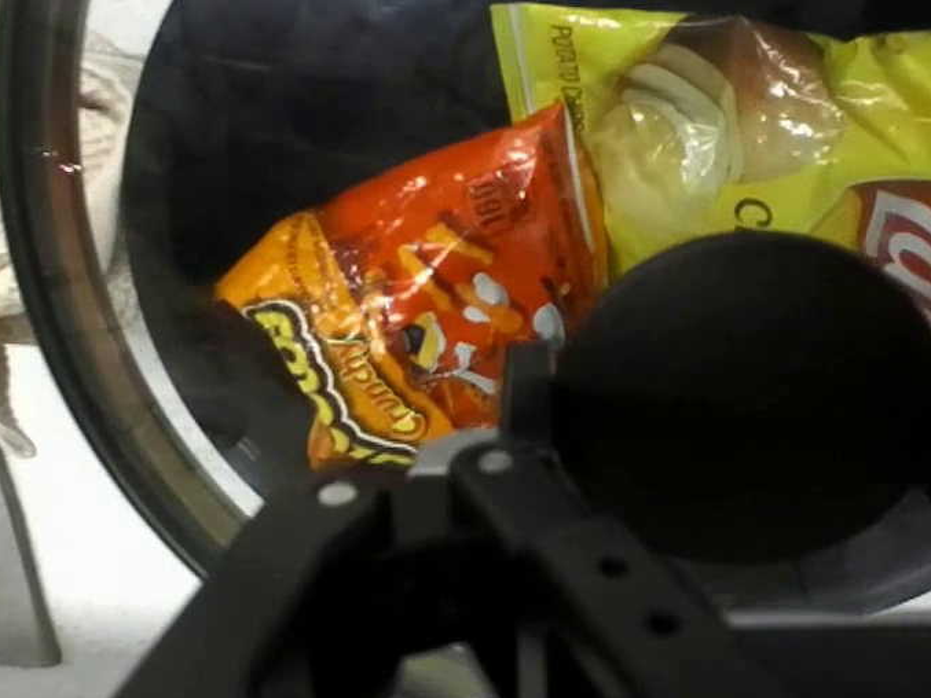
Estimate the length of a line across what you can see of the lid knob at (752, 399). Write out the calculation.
Actual size ≈ 5.2 cm
Endpoints: (650, 261), (852, 534)
Size in pixels = √((852 − 650)² + (534 − 261)²) = 340 px
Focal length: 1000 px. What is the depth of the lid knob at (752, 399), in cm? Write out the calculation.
Depth = focal length × actual size / size in pixels = 1000 × 5.2 / 340 = 15.3 cm
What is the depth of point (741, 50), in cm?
24.7
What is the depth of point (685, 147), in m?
0.26
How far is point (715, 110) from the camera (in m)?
0.25
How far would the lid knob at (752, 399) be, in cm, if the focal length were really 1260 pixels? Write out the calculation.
Depth = focal length × actual size / size in pixels = 1260 × 5.2 / 340 = 19.3 cm
